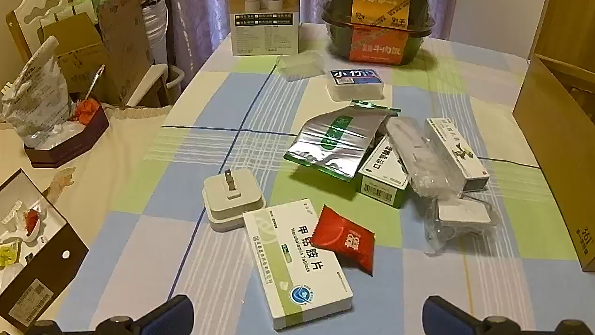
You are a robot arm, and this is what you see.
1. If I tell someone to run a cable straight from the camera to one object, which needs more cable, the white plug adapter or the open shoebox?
the open shoebox
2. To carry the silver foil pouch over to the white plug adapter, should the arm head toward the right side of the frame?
no
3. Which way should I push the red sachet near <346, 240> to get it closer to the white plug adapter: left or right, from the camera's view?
left
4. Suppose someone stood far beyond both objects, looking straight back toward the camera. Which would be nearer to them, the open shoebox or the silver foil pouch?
the open shoebox
